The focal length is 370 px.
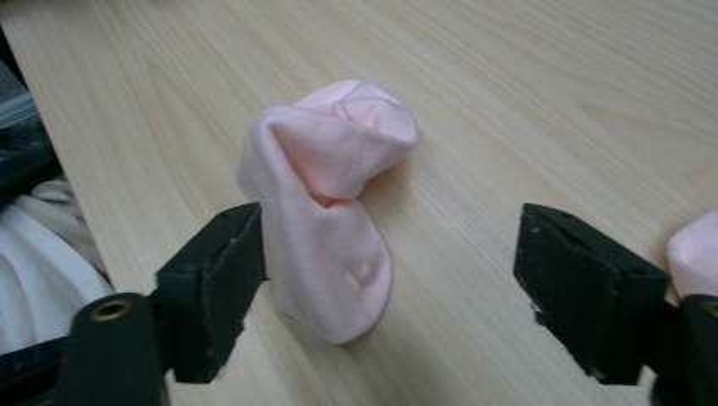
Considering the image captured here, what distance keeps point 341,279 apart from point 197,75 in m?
0.161

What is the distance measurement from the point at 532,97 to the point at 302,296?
16.3cm

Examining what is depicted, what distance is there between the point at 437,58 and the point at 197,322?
0.204m

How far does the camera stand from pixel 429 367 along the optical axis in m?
0.140

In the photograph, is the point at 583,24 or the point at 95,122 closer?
the point at 95,122

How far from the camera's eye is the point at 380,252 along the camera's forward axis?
0.512 feet

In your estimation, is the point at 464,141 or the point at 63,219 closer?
the point at 464,141

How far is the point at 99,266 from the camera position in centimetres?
20.4

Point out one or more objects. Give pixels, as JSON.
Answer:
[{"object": "pink sock", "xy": [329, 203]}]

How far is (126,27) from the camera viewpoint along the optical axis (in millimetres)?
247

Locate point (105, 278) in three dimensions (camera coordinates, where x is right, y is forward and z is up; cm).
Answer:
(-13.7, 19.8, -4.1)

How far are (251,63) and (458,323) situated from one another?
0.615 ft

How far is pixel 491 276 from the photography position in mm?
156

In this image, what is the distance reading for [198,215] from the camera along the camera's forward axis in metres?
0.175

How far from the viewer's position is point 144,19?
0.251 meters

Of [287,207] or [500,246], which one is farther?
[500,246]

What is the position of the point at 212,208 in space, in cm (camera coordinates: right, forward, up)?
(-7.0, 17.7, -0.3)

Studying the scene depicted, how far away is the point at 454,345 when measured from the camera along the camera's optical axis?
0.470 feet
